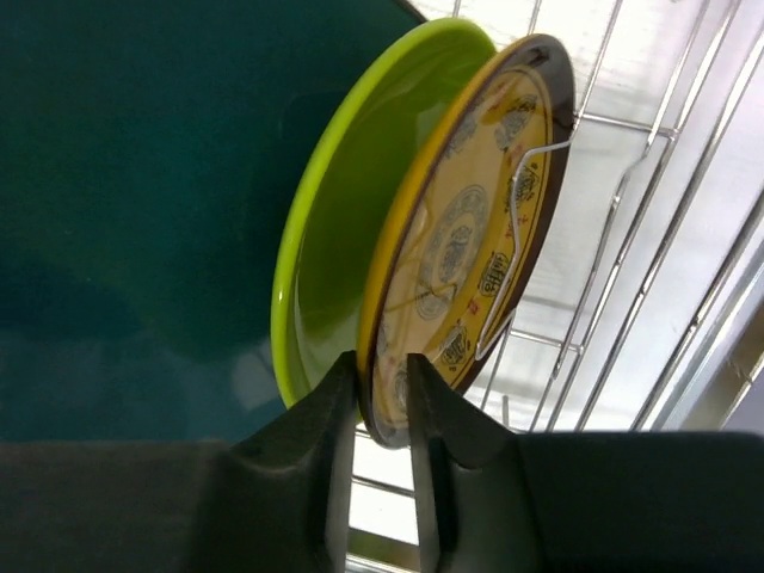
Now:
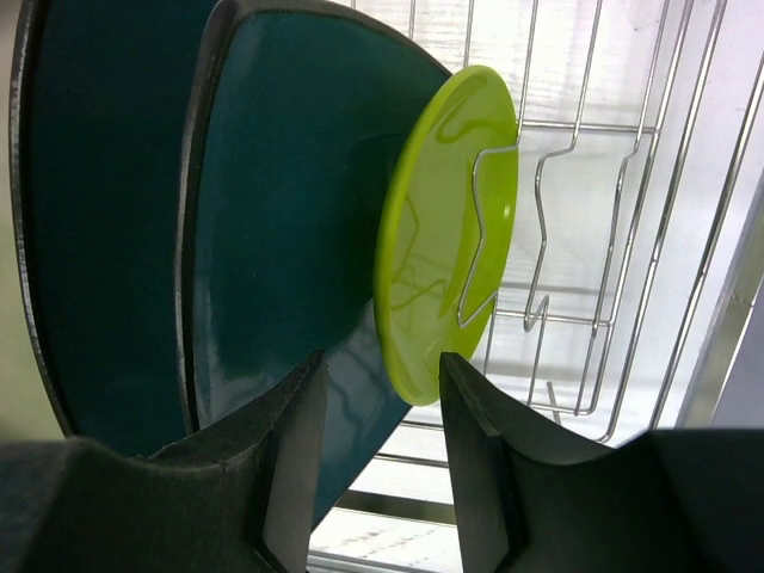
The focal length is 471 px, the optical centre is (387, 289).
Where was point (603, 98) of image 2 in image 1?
[617, 83]
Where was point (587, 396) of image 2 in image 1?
[545, 417]
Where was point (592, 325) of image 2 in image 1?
[561, 347]
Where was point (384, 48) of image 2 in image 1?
out of view
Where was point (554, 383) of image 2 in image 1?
[510, 398]
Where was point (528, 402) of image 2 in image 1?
[479, 410]
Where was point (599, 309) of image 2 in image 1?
[573, 329]
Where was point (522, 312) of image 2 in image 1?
hidden
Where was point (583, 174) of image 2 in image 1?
[578, 173]
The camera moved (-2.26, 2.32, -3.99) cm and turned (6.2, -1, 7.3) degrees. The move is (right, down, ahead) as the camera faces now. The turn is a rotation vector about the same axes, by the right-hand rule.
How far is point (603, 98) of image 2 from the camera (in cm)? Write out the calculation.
In image 1: (617, 83)
Lens distortion: small
Without the rotation = (617, 83) rotated by (-6.2, 1, -7.3) degrees = (593, 113)
Shift in y = 113 − 98 = 15 px
Pixels from centre = 113 − 289 = -176 px
Depth = (focal length × move down − pixels from centre × move ahead) / shift = (471 × 2.32 − (-176) × (-3.99)) / 15 = (1092.72 − 702.24) / 15 = 390.48 / 15 = 26.0 cm
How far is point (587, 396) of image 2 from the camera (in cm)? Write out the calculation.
In image 1: (545, 417)
Lens distortion: small
Without the rotation = (545, 417) rotated by (-6.2, 1, -7.3) degrees = (579, 452)
Shift in y = 452 − 396 = 56 px
Pixels from centre = 452 − 289 = 163 px
Depth = (focal length × move down − pixels from centre × move ahead) / shift = (471 × 2.32 − 163 × (-3.99)) / 56 = (1092.72 − (-650.37)) / 56 = 1743.09 / 56 = 31.1 cm
